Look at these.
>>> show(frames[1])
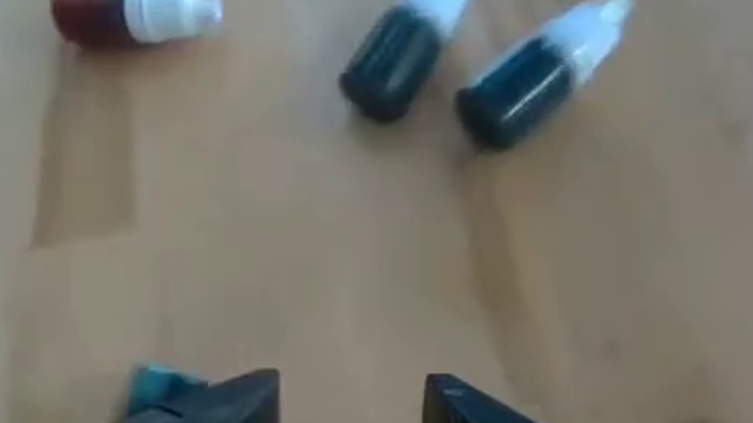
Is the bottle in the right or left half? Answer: right
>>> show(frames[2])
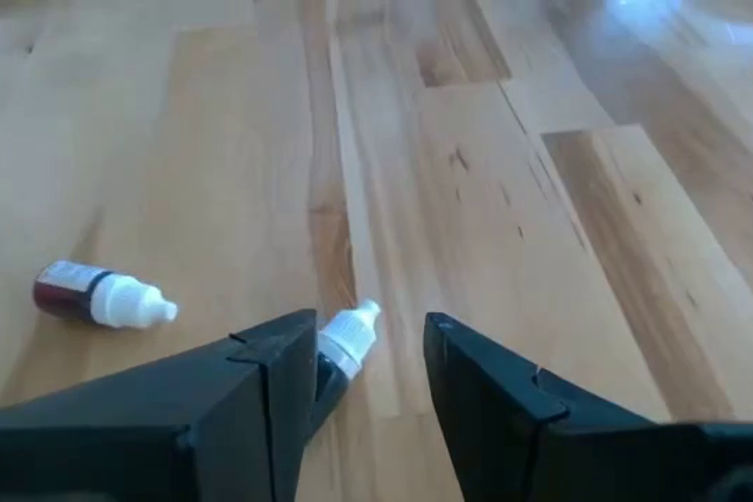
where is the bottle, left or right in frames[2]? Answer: left
